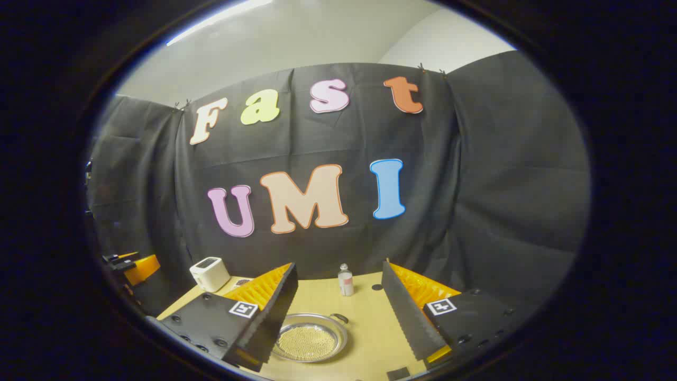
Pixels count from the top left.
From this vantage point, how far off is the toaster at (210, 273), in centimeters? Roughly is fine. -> 62 cm.
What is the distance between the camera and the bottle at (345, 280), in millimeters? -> 629 mm.
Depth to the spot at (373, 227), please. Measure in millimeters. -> 801 mm.
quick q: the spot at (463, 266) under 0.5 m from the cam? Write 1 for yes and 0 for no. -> 0
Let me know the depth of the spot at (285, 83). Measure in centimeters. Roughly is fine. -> 66 cm.
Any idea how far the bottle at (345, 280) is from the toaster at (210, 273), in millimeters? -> 717 mm.
